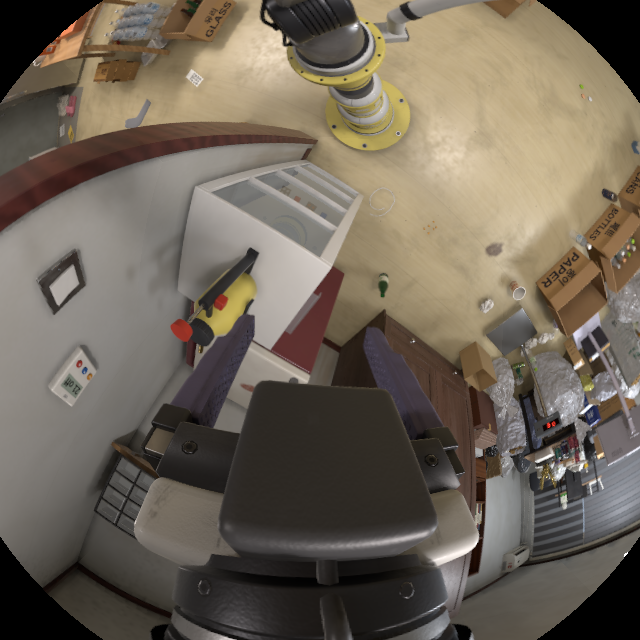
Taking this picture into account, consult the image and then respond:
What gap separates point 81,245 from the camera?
217 millimetres

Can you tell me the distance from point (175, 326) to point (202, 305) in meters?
0.07

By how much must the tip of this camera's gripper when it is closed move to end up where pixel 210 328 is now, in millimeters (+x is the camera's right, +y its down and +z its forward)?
(-225, 10, 289)

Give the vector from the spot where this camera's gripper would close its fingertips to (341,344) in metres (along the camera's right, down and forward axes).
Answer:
(0.189, 0.199, 1.787)

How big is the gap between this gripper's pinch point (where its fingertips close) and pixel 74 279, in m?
0.40

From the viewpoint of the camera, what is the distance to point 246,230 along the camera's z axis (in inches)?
19.36

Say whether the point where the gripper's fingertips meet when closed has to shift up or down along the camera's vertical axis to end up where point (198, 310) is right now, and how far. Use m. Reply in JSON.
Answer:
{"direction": "up", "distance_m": 0.025}

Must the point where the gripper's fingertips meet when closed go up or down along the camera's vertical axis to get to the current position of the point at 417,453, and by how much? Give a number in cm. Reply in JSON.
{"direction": "down", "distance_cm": 3.1}

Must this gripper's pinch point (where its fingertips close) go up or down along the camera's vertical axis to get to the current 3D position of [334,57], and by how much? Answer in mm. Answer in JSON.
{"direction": "up", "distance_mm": 404}

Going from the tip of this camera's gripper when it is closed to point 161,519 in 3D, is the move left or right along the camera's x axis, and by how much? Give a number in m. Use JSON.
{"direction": "left", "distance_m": 0.026}

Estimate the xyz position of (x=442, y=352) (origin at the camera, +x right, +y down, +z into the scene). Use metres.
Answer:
(1.010, 0.268, 1.727)

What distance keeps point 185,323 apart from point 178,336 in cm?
3.4

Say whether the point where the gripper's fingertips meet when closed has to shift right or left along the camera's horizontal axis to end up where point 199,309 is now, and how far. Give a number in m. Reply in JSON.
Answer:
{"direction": "left", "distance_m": 0.207}

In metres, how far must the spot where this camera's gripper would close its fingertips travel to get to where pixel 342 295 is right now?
1.48

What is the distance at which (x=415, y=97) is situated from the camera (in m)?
0.70

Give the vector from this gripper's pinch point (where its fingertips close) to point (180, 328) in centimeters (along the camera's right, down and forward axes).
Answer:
(-21.5, 0.5, 15.7)

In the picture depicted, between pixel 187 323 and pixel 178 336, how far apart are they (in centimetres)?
3.5

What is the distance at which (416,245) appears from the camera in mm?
1247

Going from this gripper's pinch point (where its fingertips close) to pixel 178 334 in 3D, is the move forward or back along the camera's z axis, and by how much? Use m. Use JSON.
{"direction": "forward", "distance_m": 0.172}

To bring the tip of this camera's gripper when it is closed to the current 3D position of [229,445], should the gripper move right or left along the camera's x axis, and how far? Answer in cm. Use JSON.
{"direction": "left", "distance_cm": 1.7}
